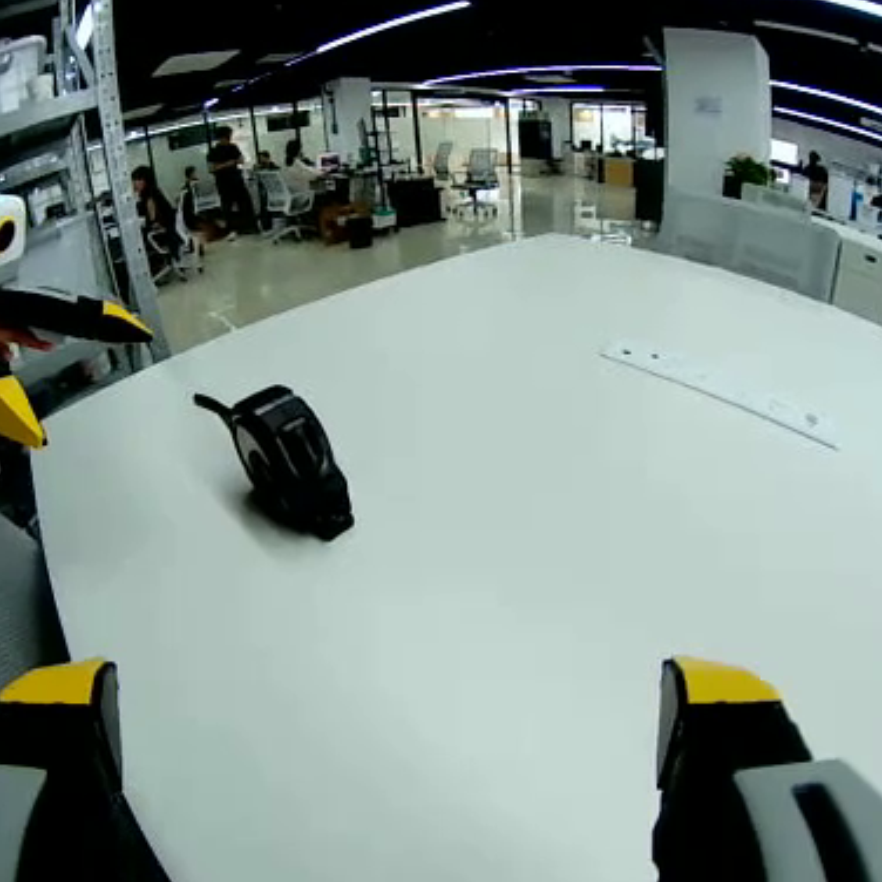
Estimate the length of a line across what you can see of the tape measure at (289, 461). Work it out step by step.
True size ≈ 11.1 cm
Edges: (247, 397), (338, 534)
Apparent size = sqrt((338 - 247)^2 + (534 - 397)^2) = 164 px
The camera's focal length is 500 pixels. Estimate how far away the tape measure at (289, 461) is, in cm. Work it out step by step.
Distance = focal length * true size / apparent size = 500 * 11.1 / 164 = 33.8 cm
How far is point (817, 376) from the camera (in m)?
0.453
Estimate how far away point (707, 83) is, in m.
3.401
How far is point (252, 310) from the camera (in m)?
3.105
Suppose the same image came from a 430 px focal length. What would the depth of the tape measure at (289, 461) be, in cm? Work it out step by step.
Distance = focal length * true size / apparent size = 430 * 11.1 / 164 = 29.1 cm
